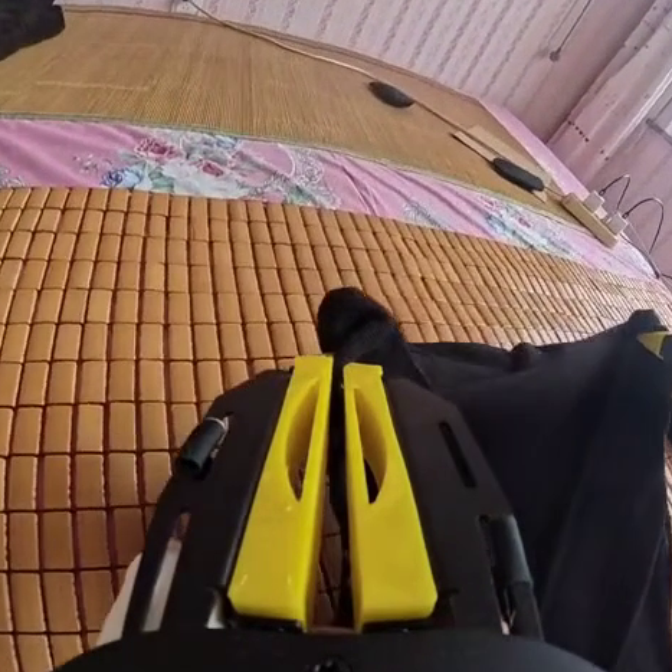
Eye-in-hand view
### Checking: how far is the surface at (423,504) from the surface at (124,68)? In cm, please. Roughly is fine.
92

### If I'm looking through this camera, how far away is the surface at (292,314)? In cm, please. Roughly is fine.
40

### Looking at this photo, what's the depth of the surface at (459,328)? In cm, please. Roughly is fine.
47

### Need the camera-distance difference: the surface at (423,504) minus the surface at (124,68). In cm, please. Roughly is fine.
-57

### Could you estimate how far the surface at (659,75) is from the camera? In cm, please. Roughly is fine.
111

